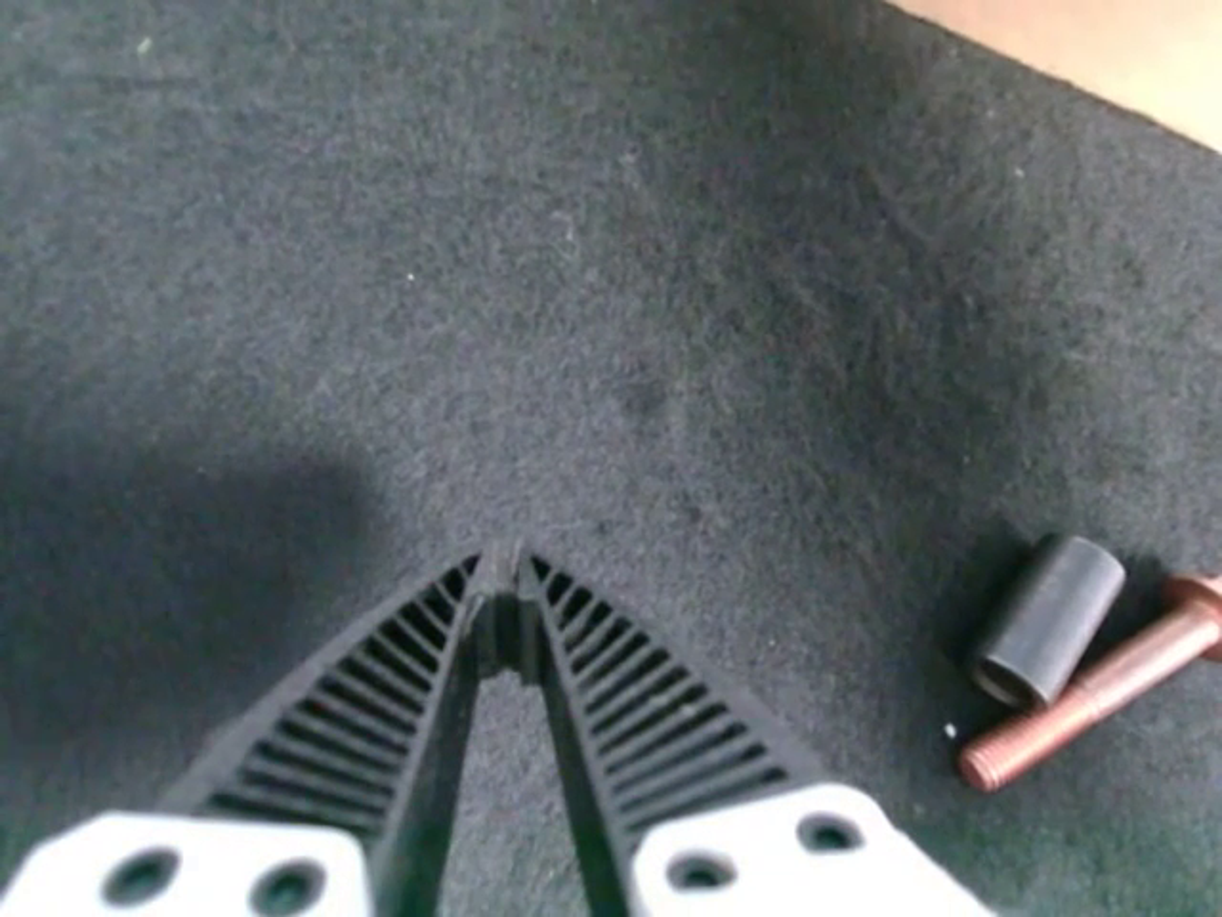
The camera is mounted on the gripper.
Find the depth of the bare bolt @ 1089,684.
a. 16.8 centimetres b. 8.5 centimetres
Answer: a.
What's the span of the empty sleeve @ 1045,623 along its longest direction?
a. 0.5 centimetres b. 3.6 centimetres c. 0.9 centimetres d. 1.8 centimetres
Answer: b.
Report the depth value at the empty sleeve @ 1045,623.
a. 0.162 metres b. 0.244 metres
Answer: a.
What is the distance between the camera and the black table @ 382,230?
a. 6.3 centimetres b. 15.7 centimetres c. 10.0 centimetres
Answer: b.
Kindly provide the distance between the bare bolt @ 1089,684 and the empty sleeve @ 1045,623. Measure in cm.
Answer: 1.8 centimetres
